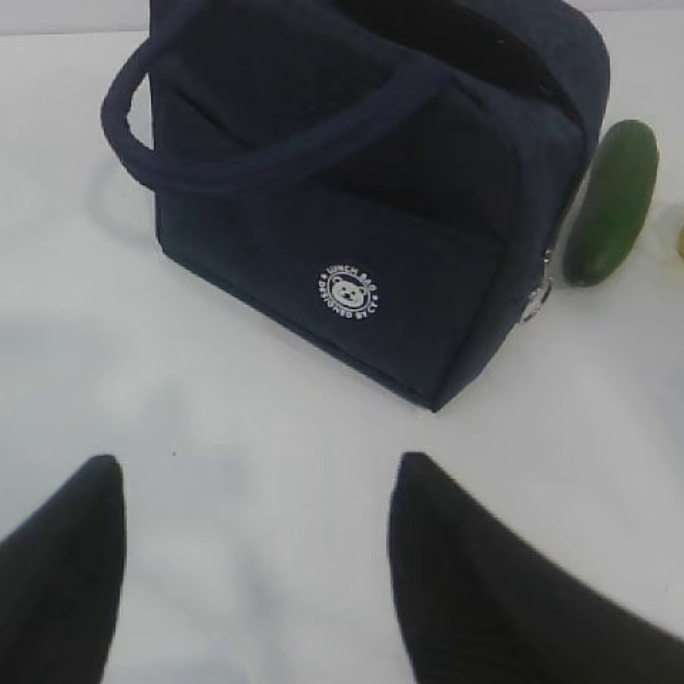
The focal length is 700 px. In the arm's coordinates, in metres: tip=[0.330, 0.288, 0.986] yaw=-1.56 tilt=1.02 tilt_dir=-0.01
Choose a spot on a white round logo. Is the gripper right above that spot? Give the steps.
White round logo: at (346, 288)
Spot straight below the gripper: below the image
Error right in the image ≈ 0.055 m
Error up in the image ≈ 0.183 m
Image right, in the arm's axes = (cos(yaw), sin(yaw)) = (cos(-1.56), sin(-1.56)) = (0.011, -1.000)
Image up, in the arm's axes = (-sin(yaw), cos(yaw)) = (1.000, 0.011)
Move = error right × image right + error up × image up = 0.055 × (0.011, -1.000) + 0.183 × (1.000, 0.011) = (0.184, -0.053) m
New position = tip + move = (0.330, 0.288) + (0.184, -0.053) = (0.514, 0.235) m
Length of the move = √(0.184² + (-0.053)²) = 0.191 m
Lined up (within 0.02 m)? 0.191 ≥ 0.02, so no
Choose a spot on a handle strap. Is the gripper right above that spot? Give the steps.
Handle strap: at (280, 164)
Spot straight below the gripper: below the image
Error right in the image ≈ 0.012 m
Error up in the image ≈ 0.157 m
Image right, in the arm's axes = (cos(yaw), sin(yaw)) = (cos(-1.56), sin(-1.56)) = (0.011, -1.000)
Image up, in the arm's axes = (-sin(yaw), cos(yaw)) = (1.000, 0.011)
Move = error right × image right + error up × image up = 0.012 × (0.011, -1.000) + 0.157 × (1.000, 0.011) = (0.157, -0.010) m
New position = tip + move = (0.330, 0.288) + (0.157, -0.010) = (0.487, 0.278) m
Length of the move = √(0.157² + (-0.010)²) = 0.157 m
Lined up (within 0.02 m)? 0.157 ≥ 0.02, so no
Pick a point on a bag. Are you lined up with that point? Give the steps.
Bag: at (365, 164)
Spot straight below the gripper: below the image
Error right in the image ≈ 0.052 m
Error up in the image ≈ 0.191 m
Image right, in the arm's axes = (cos(yaw), sin(yaw)) = (cos(-1.56), sin(-1.56)) = (0.011, -1.000)
Image up, in the arm's axes = (-sin(yaw), cos(yaw)) = (1.000, 0.011)
Move = error right × image right + error up × image up = 0.052 × (0.011, -1.000) + 0.191 × (1.000, 0.011) = (0.192, -0.050) m
New position = tip + move = (0.330, 0.288) + (0.192, -0.050) = (0.522, 0.238) m
Length of the move = √(0.192² + (-0.050)²) = 0.198 m
Lined up (within 0.02 m)? 0.198 ≥ 0.02, so no
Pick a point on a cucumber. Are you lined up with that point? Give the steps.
Cucumber: at (622, 184)
Spot straight below the gripper: below the image
Error right in the image ≈ 0.237 m
Error up in the image ≈ 0.289 m
Image right, in the arm's axes = (cos(yaw), sin(yaw)) = (cos(-1.56), sin(-1.56)) = (0.011, -1.000)
Image up, in the arm's axes = (-sin(yaw), cos(yaw)) = (1.000, 0.011)
Move = error right × image right + error up × image up = 0.237 × (0.011, -1.000) + 0.289 × (1.000, 0.011) = (0.292, -0.234) m
New position = tip + move = (0.330, 0.288) + (0.292, -0.234) = (0.622, 0.054) m
Length of the move = √(0.292² + (-0.234)²) = 0.374 m
Lined up (within 0.02 m)? 0.374 ≥ 0.02, so no
